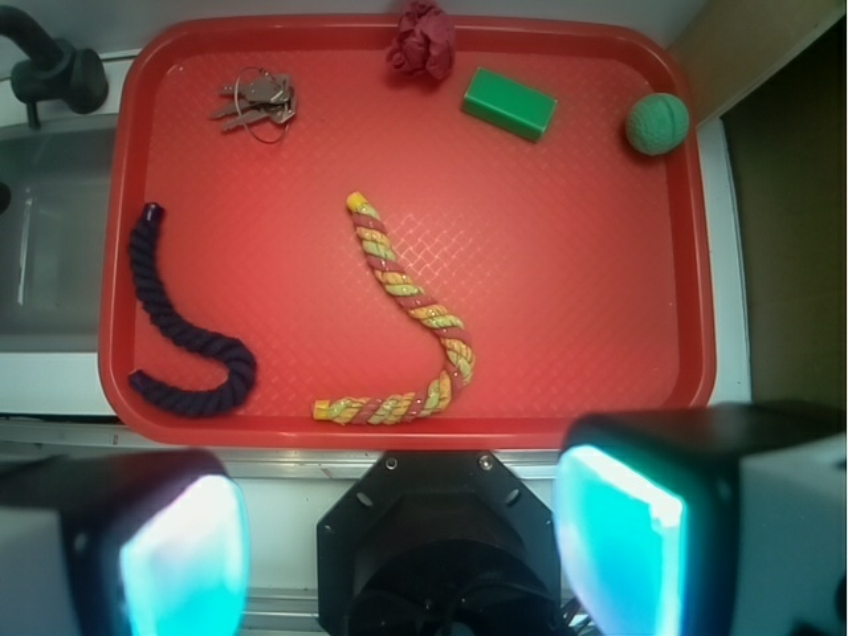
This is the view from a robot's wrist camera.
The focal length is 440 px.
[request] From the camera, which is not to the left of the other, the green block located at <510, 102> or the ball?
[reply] the ball
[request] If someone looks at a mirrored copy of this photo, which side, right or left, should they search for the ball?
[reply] left
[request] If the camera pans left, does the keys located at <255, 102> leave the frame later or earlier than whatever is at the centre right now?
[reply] later
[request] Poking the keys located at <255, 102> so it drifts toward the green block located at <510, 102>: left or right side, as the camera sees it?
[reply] left
